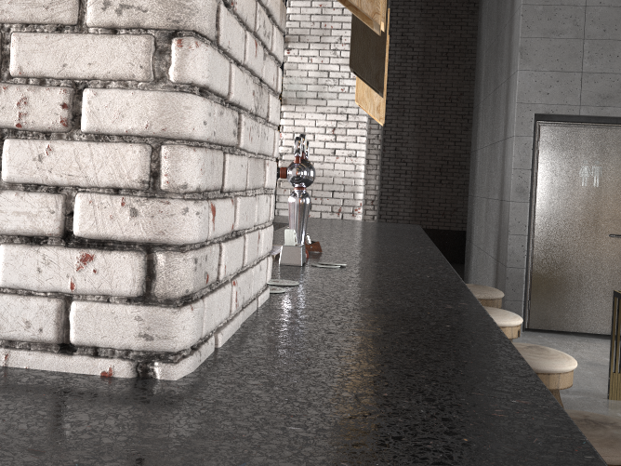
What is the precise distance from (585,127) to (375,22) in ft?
22.4

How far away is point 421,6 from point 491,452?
14590 mm

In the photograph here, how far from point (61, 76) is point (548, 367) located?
2.18m

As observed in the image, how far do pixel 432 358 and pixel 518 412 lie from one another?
0.93ft

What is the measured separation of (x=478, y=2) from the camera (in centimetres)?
1459

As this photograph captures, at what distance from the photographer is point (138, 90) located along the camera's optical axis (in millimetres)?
1026

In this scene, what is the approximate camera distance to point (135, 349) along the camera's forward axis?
3.43 ft

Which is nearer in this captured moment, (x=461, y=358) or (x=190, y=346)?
(x=190, y=346)

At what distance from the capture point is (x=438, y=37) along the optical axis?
48.2 feet

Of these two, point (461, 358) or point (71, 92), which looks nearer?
point (71, 92)

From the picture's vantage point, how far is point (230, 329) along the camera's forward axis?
1.34 metres

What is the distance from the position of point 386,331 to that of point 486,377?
1.08 ft

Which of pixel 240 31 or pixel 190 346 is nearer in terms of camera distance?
pixel 190 346

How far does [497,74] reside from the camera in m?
9.34

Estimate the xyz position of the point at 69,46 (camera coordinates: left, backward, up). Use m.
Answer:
(0.31, -1.03, 0.24)

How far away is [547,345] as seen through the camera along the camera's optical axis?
7.49m

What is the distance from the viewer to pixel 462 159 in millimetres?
14785

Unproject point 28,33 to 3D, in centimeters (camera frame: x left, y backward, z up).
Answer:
(37, -104, 26)

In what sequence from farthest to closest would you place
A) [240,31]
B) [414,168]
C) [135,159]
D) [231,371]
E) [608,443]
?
[414,168]
[608,443]
[240,31]
[231,371]
[135,159]

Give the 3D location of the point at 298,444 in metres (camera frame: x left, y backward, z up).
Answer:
(0.01, -0.84, -0.21)

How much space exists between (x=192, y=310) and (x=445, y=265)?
1846mm

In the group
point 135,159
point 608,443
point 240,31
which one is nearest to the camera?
point 135,159

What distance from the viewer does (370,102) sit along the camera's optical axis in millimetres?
3579
